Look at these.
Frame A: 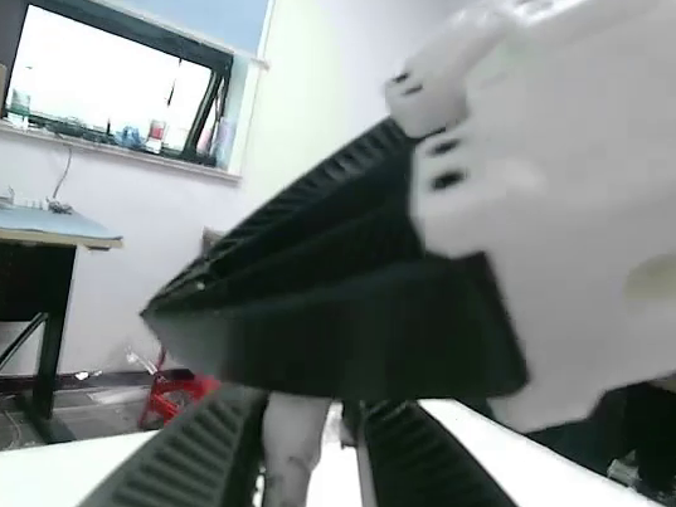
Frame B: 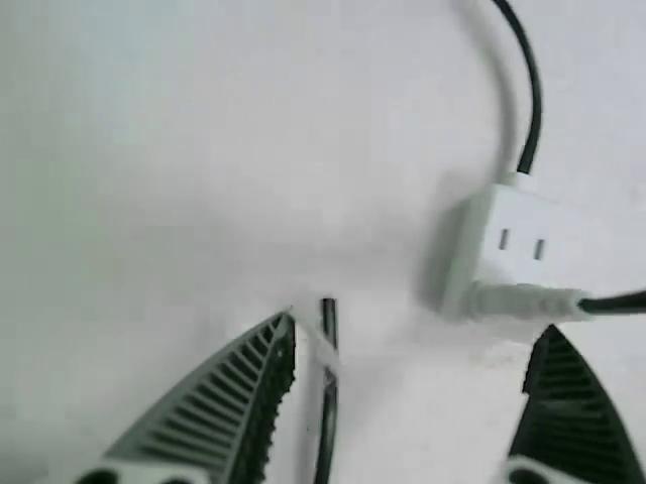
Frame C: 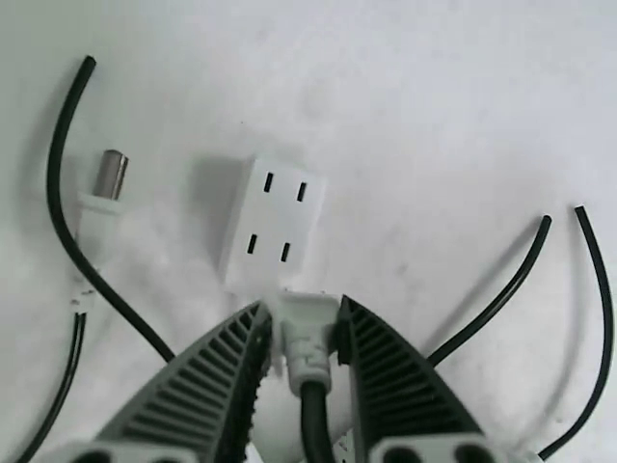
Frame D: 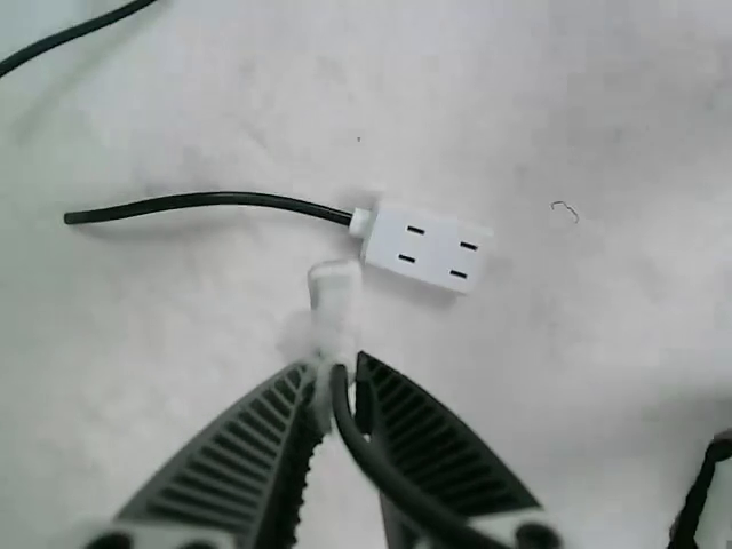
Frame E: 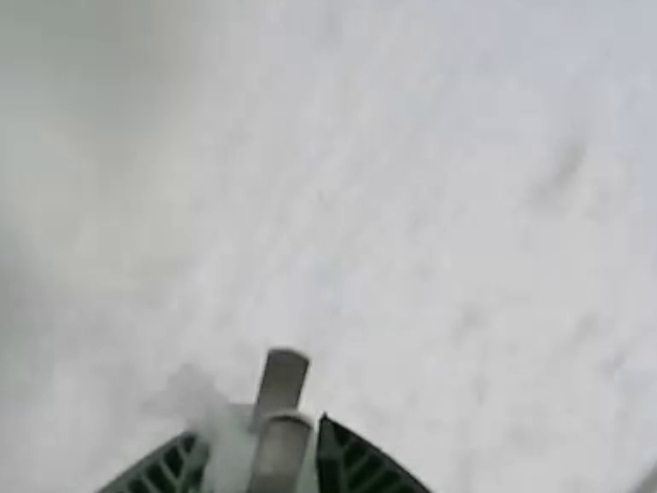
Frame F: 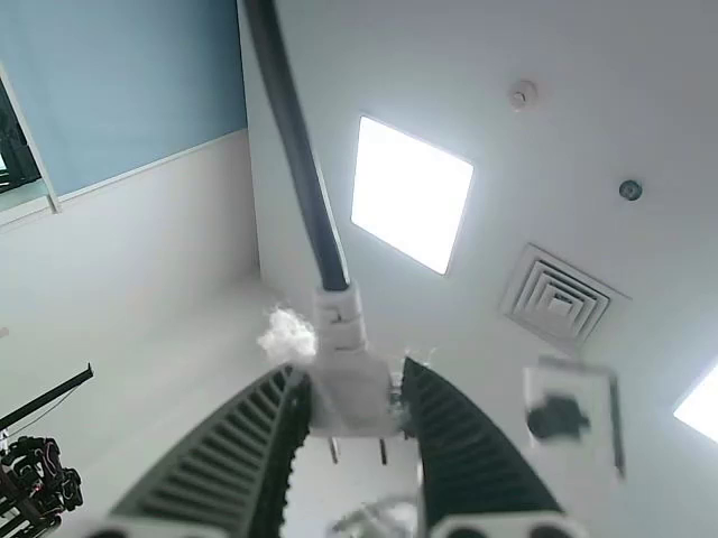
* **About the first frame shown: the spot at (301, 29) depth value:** 2525 millimeters
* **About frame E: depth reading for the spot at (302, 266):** 175 millimeters
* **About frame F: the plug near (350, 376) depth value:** 117 millimeters
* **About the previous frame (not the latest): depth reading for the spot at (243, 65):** 156 millimeters
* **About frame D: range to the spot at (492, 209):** 216 millimeters
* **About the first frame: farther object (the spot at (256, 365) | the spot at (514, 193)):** the spot at (256, 365)
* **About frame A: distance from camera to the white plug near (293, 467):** 105 millimeters
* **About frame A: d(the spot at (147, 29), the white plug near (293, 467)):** 2357 millimeters
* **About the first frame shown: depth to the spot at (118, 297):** 2214 millimeters
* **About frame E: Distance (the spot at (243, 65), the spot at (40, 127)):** 44 millimeters
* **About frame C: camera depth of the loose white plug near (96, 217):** 148 millimeters
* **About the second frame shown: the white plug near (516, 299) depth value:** 135 millimeters
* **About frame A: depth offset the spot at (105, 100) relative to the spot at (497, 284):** 2042 millimeters
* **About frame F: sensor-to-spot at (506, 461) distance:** 90 millimeters
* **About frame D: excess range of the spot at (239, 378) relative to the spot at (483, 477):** 158 millimeters
